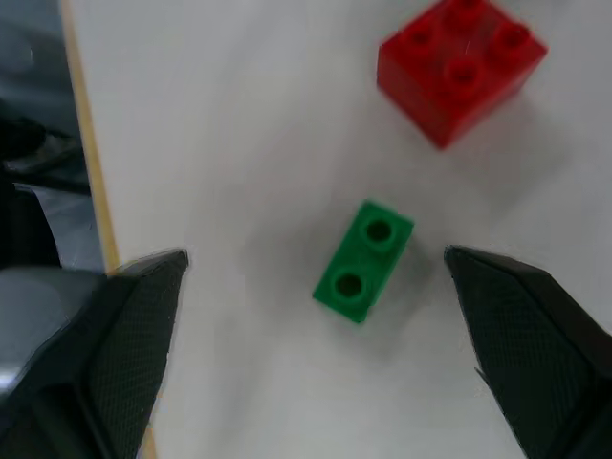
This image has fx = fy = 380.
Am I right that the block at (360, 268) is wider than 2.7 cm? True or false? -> False.
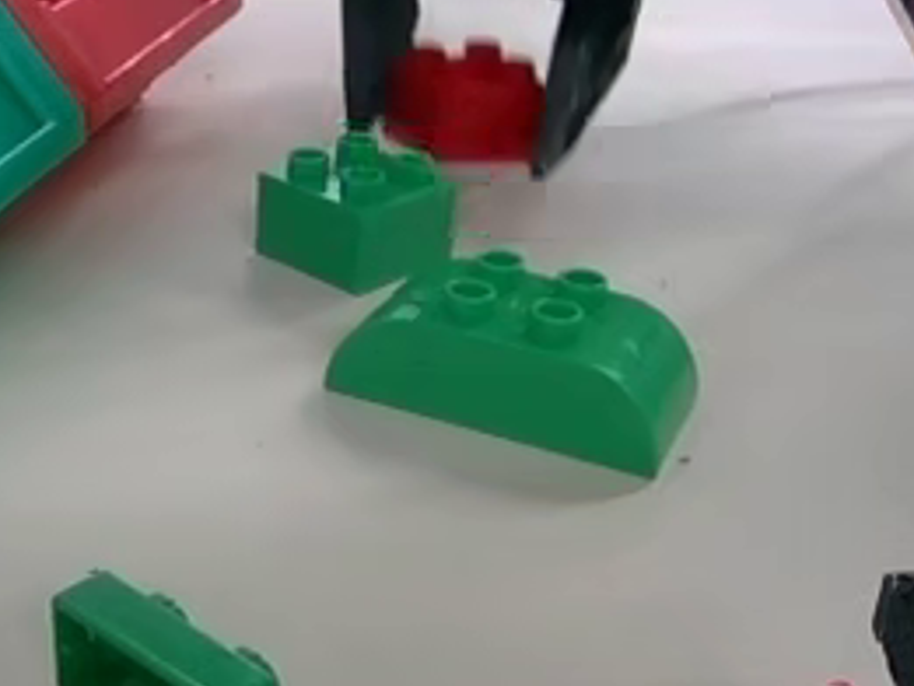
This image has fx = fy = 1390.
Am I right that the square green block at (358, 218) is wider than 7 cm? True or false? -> False.
